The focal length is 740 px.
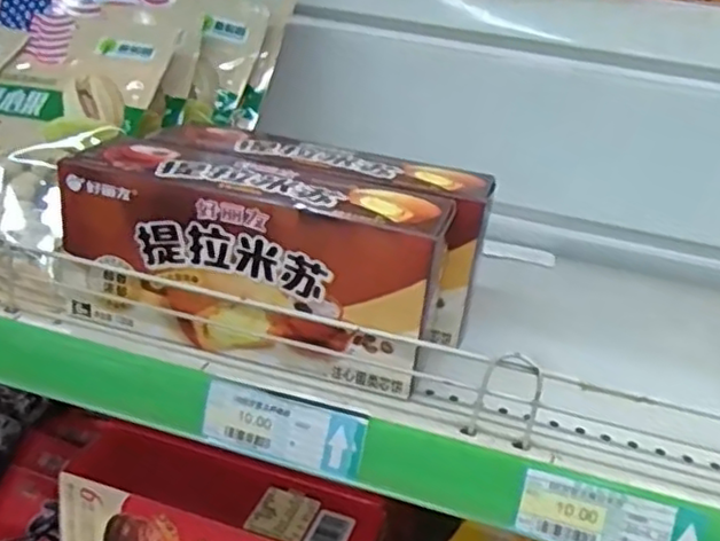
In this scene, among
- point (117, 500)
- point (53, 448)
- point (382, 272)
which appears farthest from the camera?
point (53, 448)

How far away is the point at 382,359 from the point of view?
1.430ft

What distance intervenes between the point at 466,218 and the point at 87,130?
294 mm

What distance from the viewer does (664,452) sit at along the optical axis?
1.392ft

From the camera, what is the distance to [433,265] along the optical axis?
411 mm

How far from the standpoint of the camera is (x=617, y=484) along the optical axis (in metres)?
0.396

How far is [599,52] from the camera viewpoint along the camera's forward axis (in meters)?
0.682

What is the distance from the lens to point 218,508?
1.966 feet

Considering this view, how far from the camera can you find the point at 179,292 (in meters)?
0.460

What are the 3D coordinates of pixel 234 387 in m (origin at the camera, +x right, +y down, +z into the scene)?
(-0.074, 0.069, 0.438)

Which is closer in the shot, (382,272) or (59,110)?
(382,272)

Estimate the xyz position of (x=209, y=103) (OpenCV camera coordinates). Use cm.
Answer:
(-12.7, -14.0, 62.4)

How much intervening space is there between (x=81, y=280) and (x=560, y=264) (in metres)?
0.410

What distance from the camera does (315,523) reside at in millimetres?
543

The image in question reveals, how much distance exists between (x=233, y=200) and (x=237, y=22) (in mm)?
277

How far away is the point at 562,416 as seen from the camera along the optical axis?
440 mm

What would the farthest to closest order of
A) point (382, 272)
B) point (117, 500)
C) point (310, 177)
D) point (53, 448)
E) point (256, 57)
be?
1. point (53, 448)
2. point (256, 57)
3. point (117, 500)
4. point (310, 177)
5. point (382, 272)

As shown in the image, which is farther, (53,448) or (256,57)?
(53,448)

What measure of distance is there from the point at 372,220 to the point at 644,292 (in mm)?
349

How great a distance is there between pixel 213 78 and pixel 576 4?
328 mm

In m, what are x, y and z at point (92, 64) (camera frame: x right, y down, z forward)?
(-0.212, -0.163, 0.587)

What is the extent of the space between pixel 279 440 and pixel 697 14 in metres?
0.504

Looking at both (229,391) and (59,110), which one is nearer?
(229,391)
